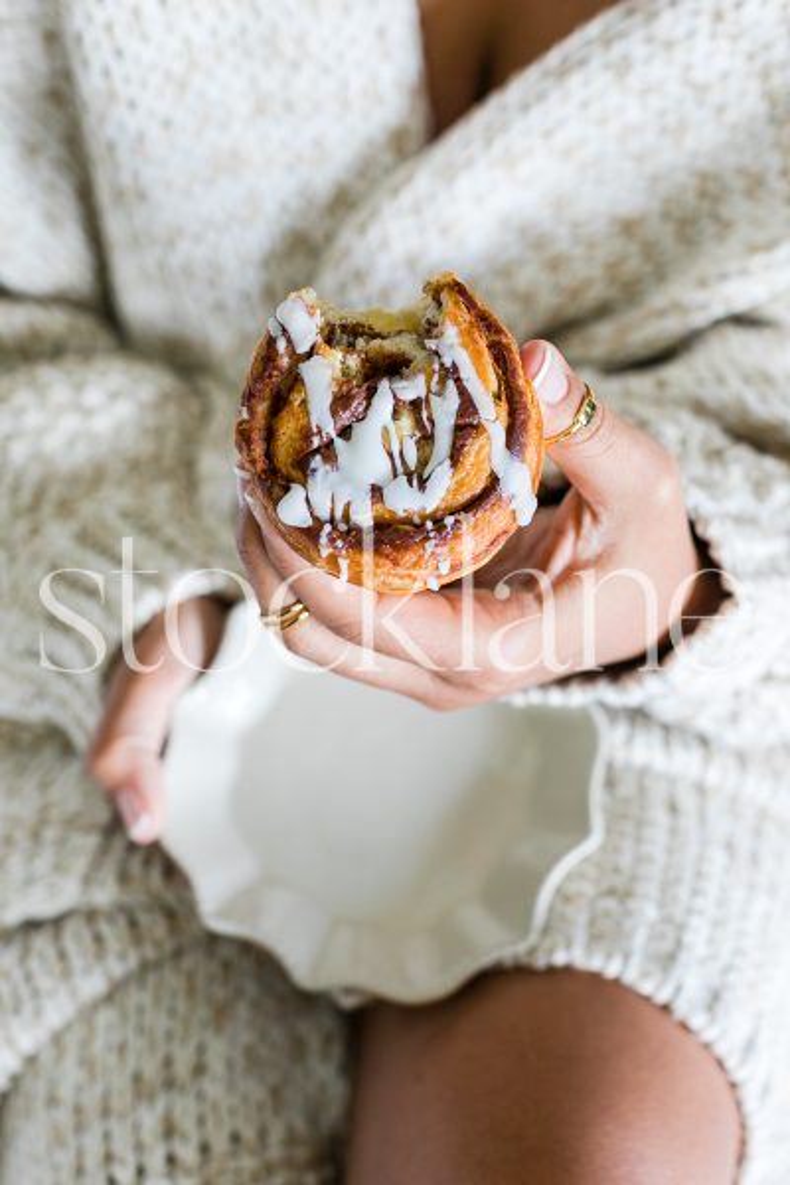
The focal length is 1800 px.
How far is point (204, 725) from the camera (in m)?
0.672
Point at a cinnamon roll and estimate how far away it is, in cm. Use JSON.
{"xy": [394, 437], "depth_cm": 48.1}
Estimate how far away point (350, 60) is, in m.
0.695
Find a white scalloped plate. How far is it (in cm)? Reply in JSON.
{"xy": [374, 820], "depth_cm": 68.1}
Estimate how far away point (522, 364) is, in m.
0.494
